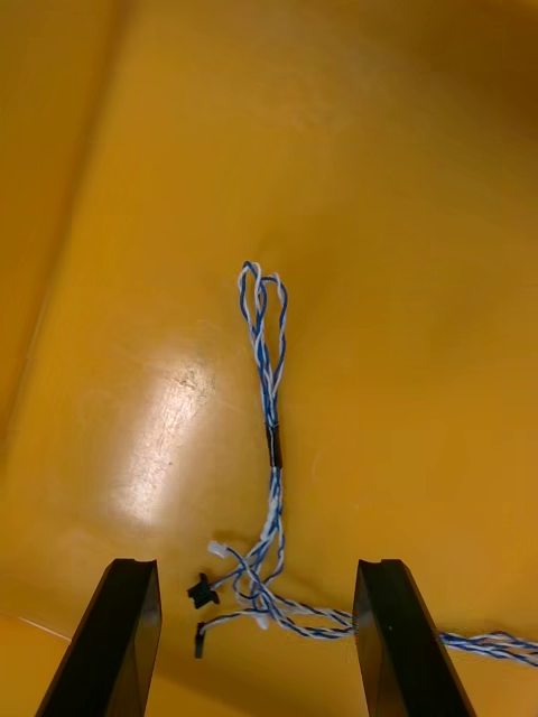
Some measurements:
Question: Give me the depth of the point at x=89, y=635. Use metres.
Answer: Around 0.085m.

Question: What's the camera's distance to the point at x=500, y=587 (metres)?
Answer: Around 0.181m.

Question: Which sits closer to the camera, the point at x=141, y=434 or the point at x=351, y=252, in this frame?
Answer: The point at x=351, y=252.

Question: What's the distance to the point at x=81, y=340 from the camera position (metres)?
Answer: Around 0.170m.

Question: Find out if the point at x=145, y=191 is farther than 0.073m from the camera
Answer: Yes.

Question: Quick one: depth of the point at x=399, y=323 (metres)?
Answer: Around 0.155m.

